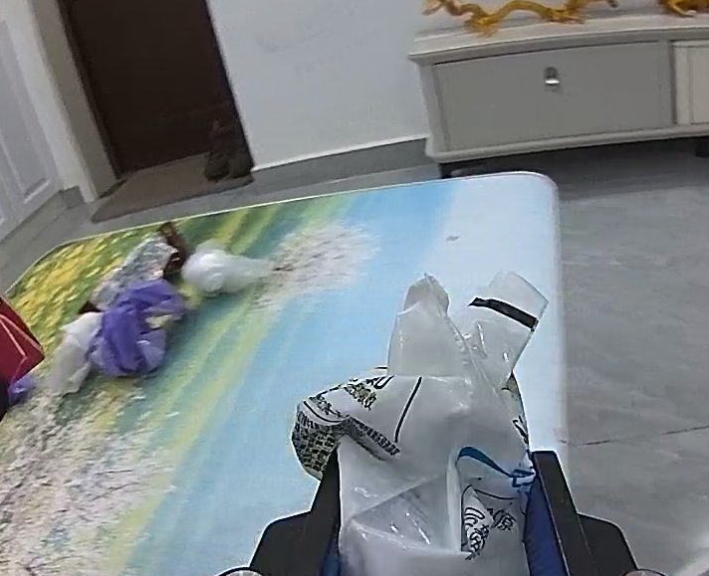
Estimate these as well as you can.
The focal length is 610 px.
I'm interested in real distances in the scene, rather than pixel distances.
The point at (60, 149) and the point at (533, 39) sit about 2.13 m from each other.
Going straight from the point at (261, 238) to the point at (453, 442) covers 0.45 m.
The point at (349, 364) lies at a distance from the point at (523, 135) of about 1.26 m.
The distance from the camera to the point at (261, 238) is 0.54 m.
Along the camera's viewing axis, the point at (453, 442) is 0.10 m out.
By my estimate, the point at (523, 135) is 1.46 m from the camera.
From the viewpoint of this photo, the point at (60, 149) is 2.52 m away.
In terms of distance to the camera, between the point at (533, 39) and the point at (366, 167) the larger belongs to the point at (366, 167).
